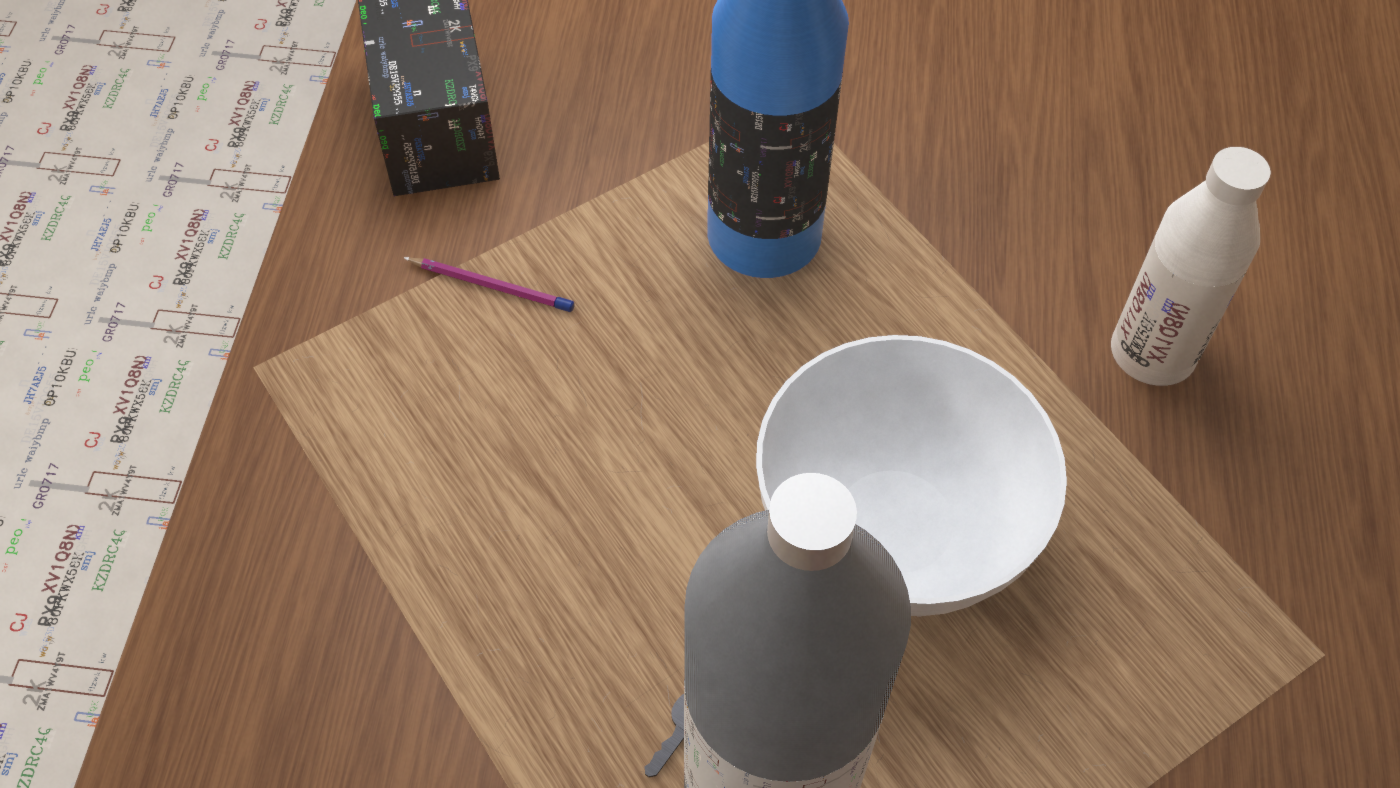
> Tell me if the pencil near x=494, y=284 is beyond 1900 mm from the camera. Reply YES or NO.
NO.
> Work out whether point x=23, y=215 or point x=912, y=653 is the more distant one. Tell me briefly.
My answer is point x=23, y=215.
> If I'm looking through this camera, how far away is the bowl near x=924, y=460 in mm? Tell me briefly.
862 mm.
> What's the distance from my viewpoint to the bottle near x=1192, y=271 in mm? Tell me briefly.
That's 810 mm.
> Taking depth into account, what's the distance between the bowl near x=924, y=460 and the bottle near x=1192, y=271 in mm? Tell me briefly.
About 185 mm.
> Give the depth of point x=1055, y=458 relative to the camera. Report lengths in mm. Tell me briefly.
Maybe 793 mm.
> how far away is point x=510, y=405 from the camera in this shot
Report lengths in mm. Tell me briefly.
Its depth is about 888 mm.
